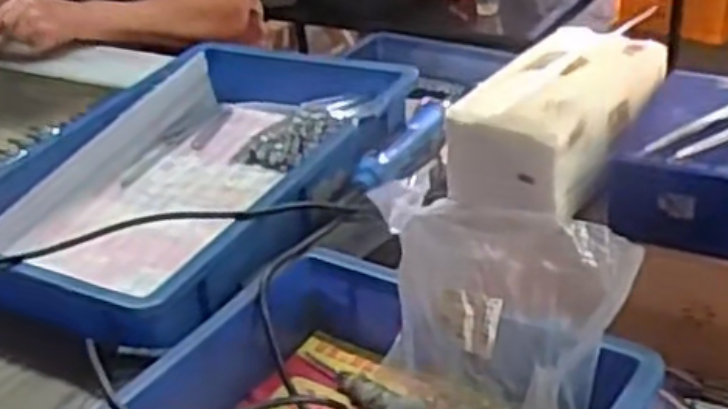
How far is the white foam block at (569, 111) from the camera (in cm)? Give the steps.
Opposite edges: (448, 110), (642, 108)
Real span ≈ 14.2 cm
Span in the image = √((642 − 448)² + (110 − 108)²) = 194 px
Focal length ≈ 950 px
Depth = focal length × real span / span in the image = 950 × 14.2 / 194 = 69.5 cm
